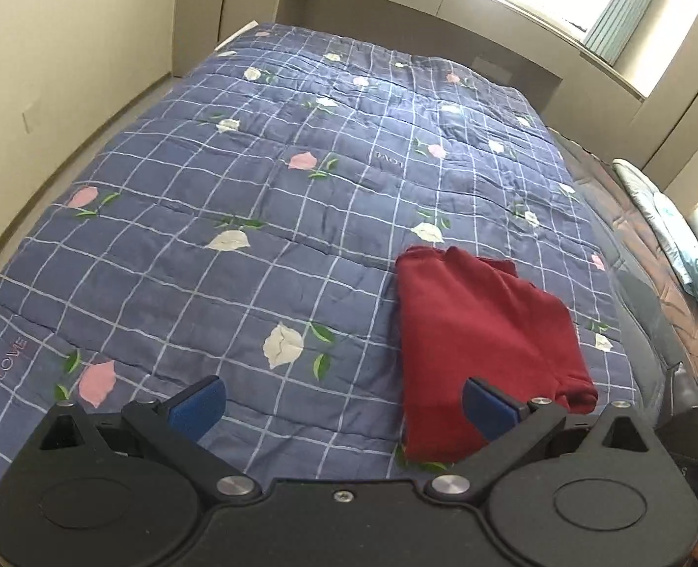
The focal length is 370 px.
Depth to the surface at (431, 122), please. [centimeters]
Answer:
Around 79.1 cm.
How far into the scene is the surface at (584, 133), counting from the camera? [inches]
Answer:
Around 58.5 in.
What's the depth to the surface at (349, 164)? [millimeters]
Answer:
Around 593 mm.
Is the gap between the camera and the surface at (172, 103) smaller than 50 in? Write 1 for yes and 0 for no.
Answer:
1
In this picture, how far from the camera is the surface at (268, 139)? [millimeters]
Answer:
Around 583 mm.
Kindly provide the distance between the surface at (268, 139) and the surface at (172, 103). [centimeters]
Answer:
Around 23.1 cm.
